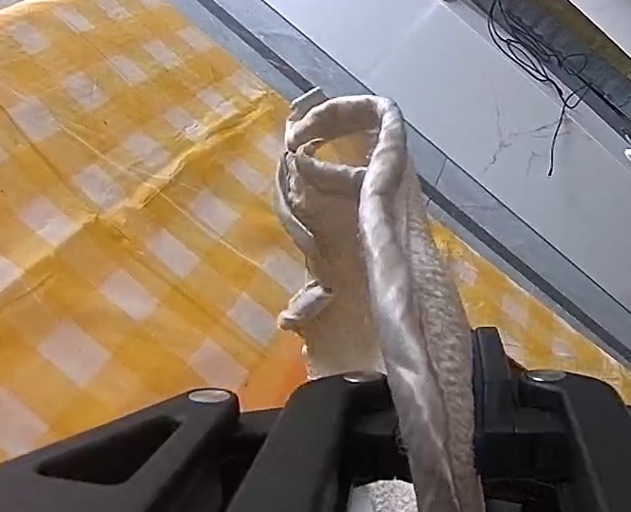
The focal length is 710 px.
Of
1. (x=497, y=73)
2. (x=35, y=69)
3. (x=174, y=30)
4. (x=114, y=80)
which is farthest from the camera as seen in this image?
(x=497, y=73)

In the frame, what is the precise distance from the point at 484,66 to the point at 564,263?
0.564 metres

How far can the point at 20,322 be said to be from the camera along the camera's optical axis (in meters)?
0.332

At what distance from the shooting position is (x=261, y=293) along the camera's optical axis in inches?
17.72

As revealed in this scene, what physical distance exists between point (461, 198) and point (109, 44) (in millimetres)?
1259

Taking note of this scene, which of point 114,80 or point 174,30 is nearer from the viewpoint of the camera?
point 114,80

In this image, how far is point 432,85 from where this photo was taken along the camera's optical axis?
5.559 feet

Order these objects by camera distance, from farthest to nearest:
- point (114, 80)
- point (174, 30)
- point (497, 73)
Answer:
1. point (497, 73)
2. point (174, 30)
3. point (114, 80)

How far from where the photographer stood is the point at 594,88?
71.94 inches

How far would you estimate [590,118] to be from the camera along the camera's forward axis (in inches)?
67.25

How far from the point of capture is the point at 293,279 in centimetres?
47.7

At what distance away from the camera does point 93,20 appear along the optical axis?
532 millimetres

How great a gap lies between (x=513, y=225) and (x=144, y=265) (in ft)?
4.811

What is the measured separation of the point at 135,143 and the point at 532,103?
1365mm

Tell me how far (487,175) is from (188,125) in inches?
53.50

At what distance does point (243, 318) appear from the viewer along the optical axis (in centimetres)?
42.7

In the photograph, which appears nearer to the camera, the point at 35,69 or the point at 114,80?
the point at 35,69

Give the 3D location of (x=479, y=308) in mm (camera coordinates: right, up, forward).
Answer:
(137, -45, 590)

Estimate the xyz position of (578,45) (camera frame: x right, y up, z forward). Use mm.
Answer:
(702, 570, 1768)

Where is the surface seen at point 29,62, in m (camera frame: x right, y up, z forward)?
(-0.204, 0.127, 0.456)

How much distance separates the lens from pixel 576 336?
0.653m
